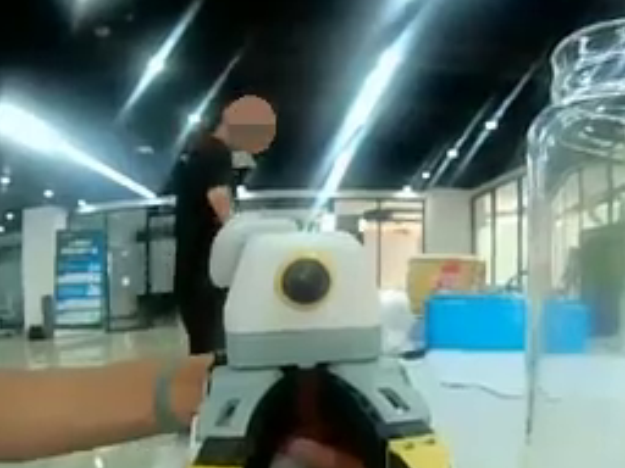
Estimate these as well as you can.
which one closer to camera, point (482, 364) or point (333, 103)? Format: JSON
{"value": "point (482, 364)"}
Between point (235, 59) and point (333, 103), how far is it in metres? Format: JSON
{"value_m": 1.15}
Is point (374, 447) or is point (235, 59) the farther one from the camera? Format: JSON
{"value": "point (235, 59)"}
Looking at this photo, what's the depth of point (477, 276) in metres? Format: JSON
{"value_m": 1.46}
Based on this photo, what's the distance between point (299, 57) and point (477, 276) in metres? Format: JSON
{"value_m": 3.27}
